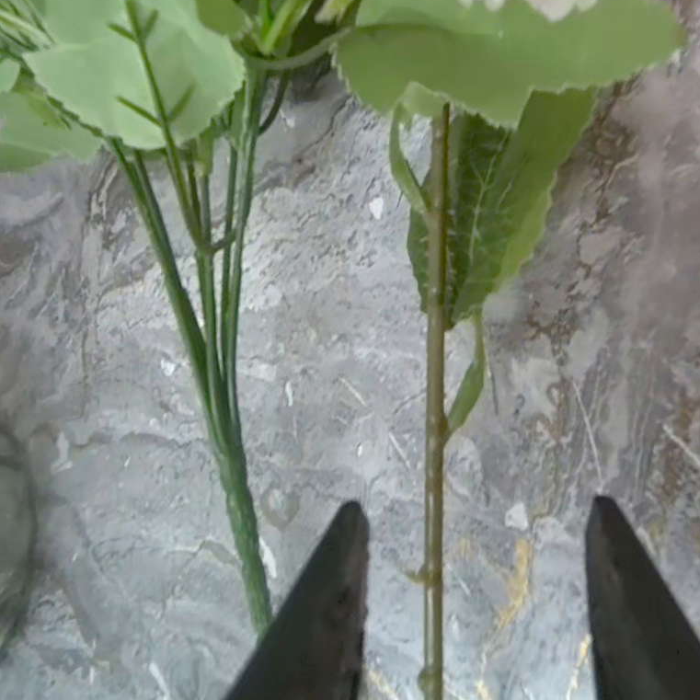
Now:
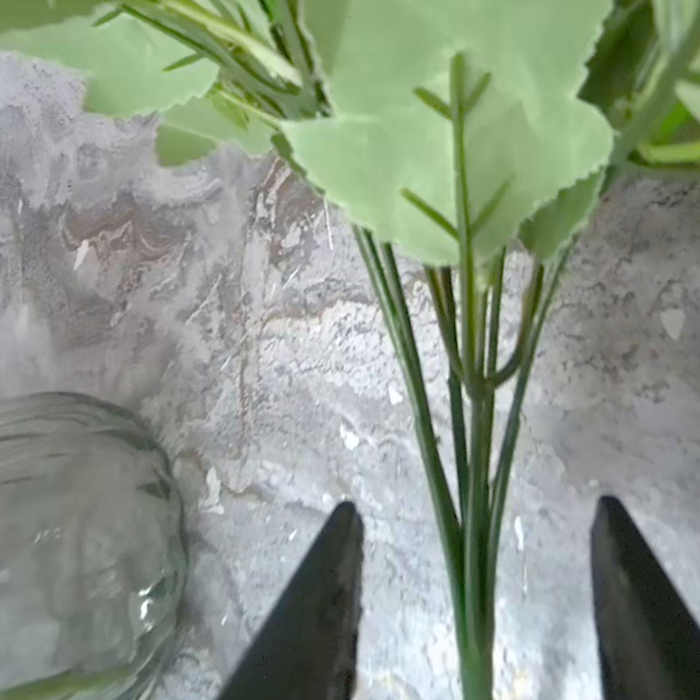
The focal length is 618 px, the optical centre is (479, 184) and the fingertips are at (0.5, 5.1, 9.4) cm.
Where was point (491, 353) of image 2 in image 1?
[207, 225]
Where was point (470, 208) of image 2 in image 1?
[164, 103]
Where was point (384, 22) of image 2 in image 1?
out of view
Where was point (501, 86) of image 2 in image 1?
[166, 17]
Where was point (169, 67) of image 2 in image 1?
out of view
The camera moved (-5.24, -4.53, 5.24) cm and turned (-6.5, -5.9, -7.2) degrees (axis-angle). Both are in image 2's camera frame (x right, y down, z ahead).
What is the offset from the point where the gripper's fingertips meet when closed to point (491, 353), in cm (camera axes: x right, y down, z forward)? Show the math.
Same point in image 1: (207, 225)
Lens distortion: small
Without the rotation = (207, 225) rotated by (6.5, 5.9, 7.2) degrees = (281, 125)
Shift in y = 125 - 353 = -228 px
Pixels from centre = 125 - 184 = -59 px
Depth = (focal length * move down - pixels from centre * move ahead) / shift = (618 * (-4.53) - (-59) * 5.24) / (-228) = (-2799.54 - (-309.16)) / (-228) = -2490.38 / (-228) = 10.9 cm
Right of the camera ~ 0.2 cm
Down from the camera ~ 2.8 cm
Offset = (right, down, depth) - fingertips = (0.2, 2.8, 10.9) - (0.5, 5.1, 9.4) = (-0.3, -2.3, 1.5) cm
Between the fingers? no
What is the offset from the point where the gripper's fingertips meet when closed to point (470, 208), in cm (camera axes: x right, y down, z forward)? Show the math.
Same point in image 1: (164, 103)
Lens distortion: small
Without the rotation = (164, 103) rotated by (6.5, 5.9, 7.2) degrees = (250, 1)
Shift in x = 250 - 470 = -220 px
Pixels from centre = 250 - 479 = -229 px
Depth = (focal length * move right - pixels from centre * move ahead) / shift = (618 * (-5.24) - (-229) * 5.24) / (-220) = (-3238.32 - (-1199.96)) / (-220) = -2038.36 / (-220) = 9.3 cm
Right of the camera = (x - centre x) * depth / focal length = (470 - 479) * 9.3 / 618 = -0.1 cm
Down from the camera = (y - centre y) * depth / focal length = (208 - 184) * 9.3 / 618 = 0.4 cm
Offset = (right, down, depth) - fingertips = (-0.1, 0.4, 9.3) - (0.5, 5.1, 9.4) = (-0.6, -4.7, -0.1) cm
Between the fingers? no
